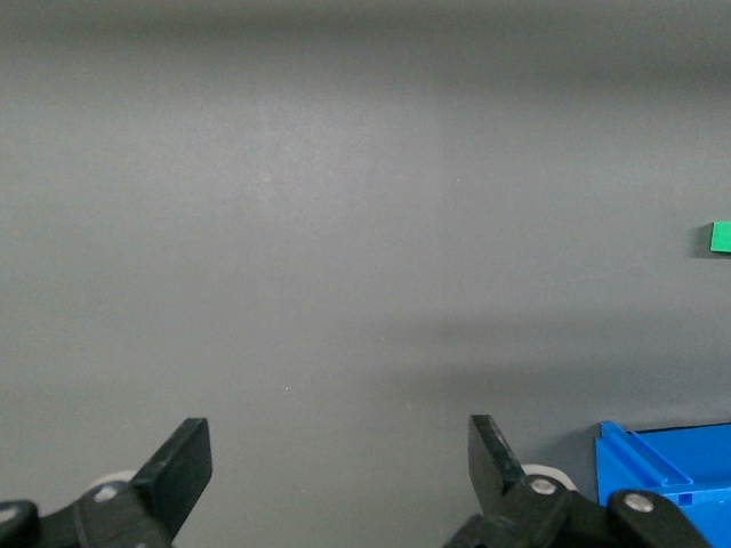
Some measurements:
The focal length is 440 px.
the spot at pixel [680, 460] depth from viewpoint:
49.4 centimetres.
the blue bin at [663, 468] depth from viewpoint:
46.4 centimetres.
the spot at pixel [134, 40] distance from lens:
52.0 centimetres.
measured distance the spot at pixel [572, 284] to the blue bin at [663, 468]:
21.8 centimetres.
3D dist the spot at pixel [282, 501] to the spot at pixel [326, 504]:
5.8 centimetres.
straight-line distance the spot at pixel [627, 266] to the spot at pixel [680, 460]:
22.7 centimetres.
